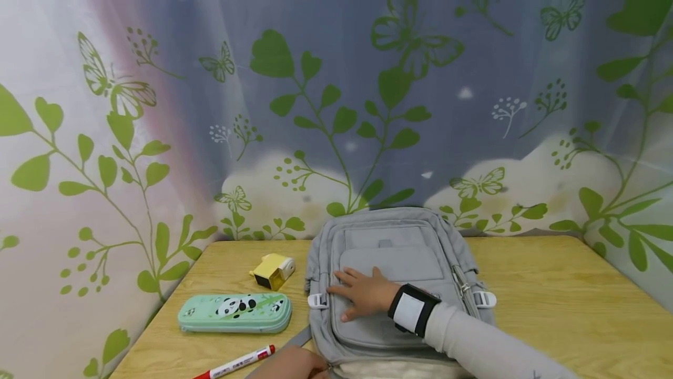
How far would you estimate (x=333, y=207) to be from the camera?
68.4 centimetres

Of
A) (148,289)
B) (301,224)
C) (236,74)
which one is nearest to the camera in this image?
(236,74)

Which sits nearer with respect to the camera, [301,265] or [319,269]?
[319,269]

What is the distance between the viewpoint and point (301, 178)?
62.3cm

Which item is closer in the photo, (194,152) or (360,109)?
(360,109)

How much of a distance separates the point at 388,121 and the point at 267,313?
0.487m

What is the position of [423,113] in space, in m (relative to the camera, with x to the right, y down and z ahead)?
(0.175, -0.169, 0.532)

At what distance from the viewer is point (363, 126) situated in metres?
0.553

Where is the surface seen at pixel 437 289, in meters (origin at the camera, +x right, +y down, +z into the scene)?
(0.190, 0.209, 0.499)

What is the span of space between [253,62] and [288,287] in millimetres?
521

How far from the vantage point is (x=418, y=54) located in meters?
0.472

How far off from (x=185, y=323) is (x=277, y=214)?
1.045ft

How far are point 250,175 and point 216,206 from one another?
17.8 centimetres

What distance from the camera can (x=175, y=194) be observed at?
0.657m

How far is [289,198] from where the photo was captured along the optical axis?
0.664 m

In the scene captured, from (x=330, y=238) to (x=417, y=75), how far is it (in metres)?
0.432

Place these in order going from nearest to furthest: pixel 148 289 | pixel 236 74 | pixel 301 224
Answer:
pixel 236 74 → pixel 148 289 → pixel 301 224

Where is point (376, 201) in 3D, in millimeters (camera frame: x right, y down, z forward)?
(104, 35, 696)

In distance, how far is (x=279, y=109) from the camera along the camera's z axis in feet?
1.717

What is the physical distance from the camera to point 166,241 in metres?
0.627

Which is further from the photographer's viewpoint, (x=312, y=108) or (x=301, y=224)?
(x=301, y=224)

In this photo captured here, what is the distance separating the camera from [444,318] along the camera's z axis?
34.7 centimetres

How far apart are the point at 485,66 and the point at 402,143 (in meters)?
0.208
